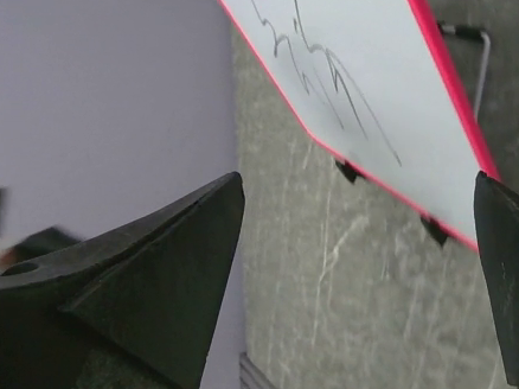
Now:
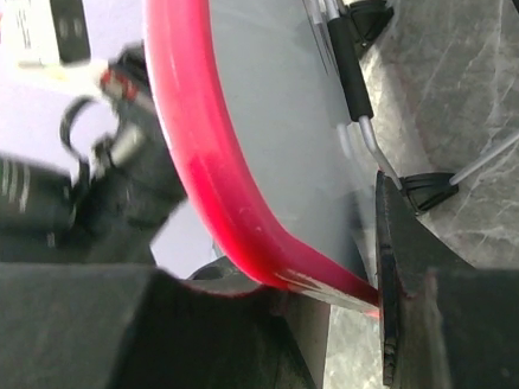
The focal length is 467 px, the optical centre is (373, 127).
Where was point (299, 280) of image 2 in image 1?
on the gripper
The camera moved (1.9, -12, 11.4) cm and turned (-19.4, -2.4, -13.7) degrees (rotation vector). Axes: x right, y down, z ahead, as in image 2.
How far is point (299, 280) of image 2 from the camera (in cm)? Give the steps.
Match in image 1: it moves with the camera, so can't triangulate
Estimated depth ≈ 7.5 cm
